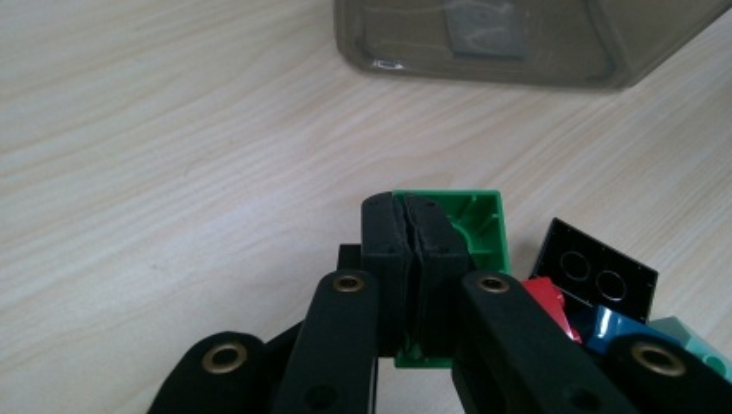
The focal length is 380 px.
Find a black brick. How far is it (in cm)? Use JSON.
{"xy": [594, 269], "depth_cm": 16.1}
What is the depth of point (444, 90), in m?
0.23
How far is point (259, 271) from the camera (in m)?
0.17
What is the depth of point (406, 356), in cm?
8.8
